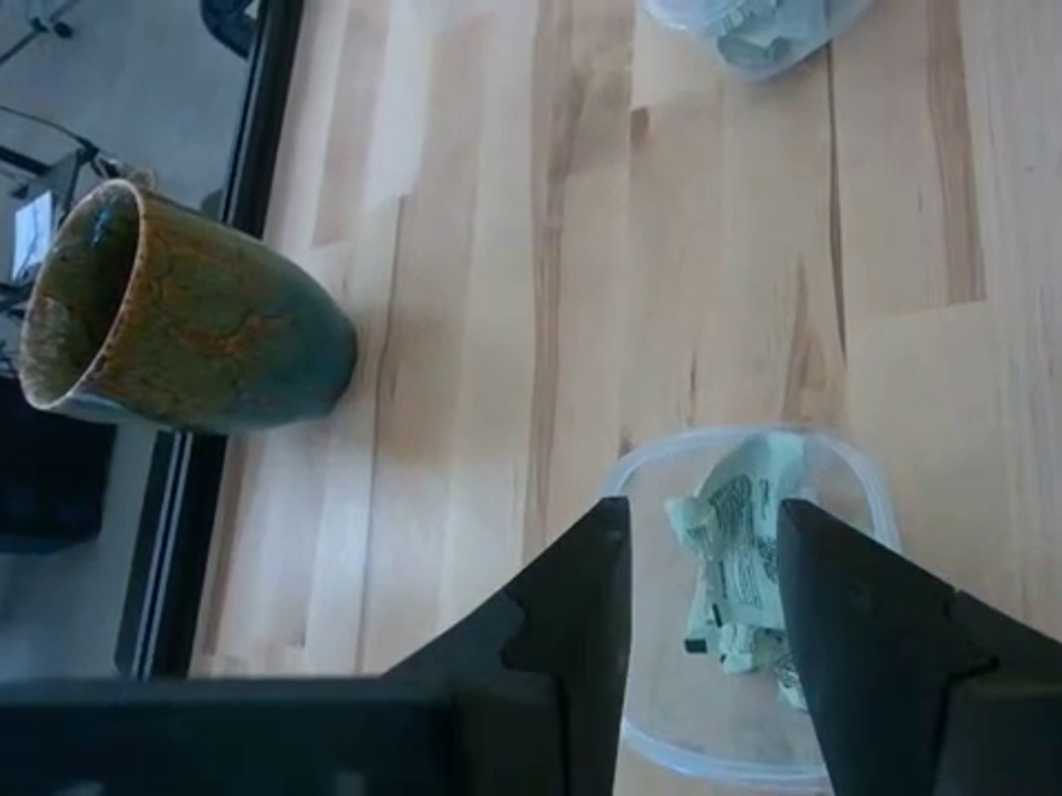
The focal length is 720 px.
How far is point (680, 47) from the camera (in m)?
0.299
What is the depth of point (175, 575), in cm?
38.0
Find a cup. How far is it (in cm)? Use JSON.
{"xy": [184, 334], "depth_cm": 27.8}
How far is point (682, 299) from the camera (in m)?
0.271
